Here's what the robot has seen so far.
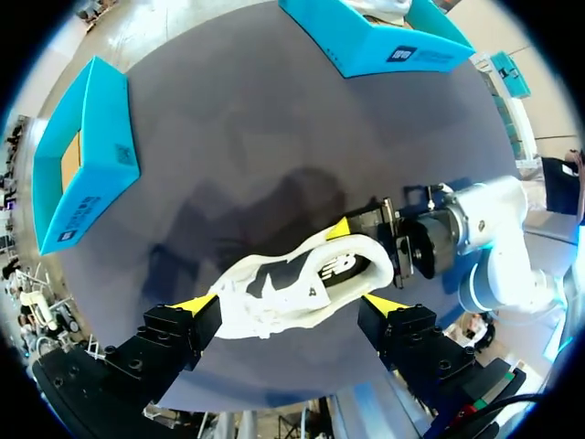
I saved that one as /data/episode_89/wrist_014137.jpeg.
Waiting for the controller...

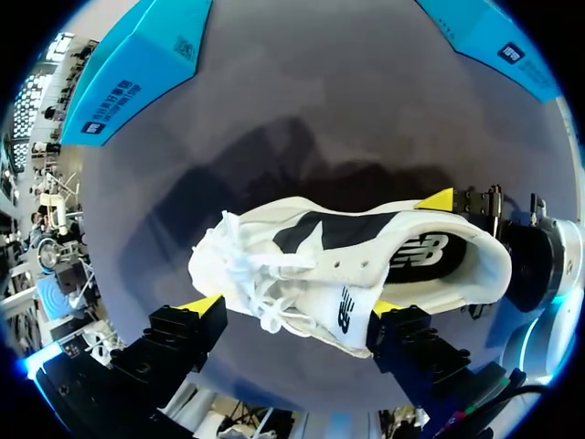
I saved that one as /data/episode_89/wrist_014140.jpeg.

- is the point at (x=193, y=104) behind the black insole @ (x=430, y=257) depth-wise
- yep
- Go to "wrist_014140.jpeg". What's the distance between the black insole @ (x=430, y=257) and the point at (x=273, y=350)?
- 23.7cm
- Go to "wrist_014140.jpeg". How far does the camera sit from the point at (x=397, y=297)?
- 13.8cm
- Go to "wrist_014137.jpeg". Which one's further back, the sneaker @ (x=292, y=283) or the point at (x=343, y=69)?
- the point at (x=343, y=69)
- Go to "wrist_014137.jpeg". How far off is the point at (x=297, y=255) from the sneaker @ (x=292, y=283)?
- 6.6cm
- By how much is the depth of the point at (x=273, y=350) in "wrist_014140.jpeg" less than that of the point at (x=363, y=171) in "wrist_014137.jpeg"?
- 4.8cm
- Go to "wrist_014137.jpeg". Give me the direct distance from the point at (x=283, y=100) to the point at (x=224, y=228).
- 22.7cm
